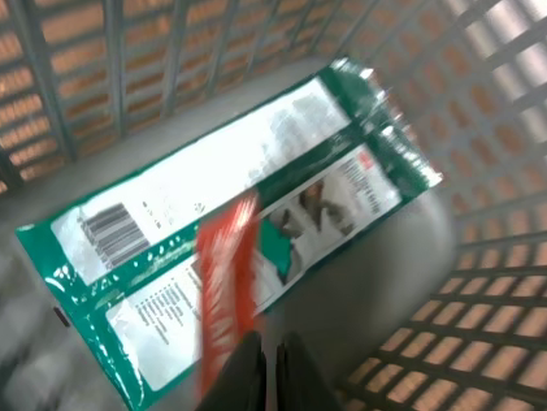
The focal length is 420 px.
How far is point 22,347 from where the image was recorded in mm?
253

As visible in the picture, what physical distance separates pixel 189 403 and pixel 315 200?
17.1 cm

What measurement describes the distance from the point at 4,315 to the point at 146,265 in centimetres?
8.8

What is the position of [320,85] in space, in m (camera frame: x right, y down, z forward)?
(0.040, -0.103, 0.360)

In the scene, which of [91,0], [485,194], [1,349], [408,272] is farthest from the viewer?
[408,272]

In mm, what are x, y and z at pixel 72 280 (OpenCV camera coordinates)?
(-129, 48, 266)

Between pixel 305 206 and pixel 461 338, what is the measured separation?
141 mm

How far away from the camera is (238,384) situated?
0.228 ft

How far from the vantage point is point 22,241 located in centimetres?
26.3

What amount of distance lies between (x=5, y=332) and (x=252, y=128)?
0.216 meters

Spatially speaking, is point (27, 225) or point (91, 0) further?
point (27, 225)

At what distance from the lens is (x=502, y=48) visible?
0.853ft

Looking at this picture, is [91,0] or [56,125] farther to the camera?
[56,125]

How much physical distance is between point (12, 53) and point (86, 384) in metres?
0.197

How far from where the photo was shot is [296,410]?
0.201ft

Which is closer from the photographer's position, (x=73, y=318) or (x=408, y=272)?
(x=73, y=318)

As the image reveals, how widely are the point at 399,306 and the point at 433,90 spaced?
0.171m

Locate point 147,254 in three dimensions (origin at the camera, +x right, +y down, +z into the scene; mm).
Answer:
(-86, 33, 285)

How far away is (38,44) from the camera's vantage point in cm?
16.7

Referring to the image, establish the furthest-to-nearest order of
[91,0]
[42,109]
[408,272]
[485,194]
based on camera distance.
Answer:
[408,272], [485,194], [42,109], [91,0]

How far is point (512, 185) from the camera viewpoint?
305mm

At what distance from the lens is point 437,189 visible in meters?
0.368

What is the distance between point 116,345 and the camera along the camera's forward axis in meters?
0.267
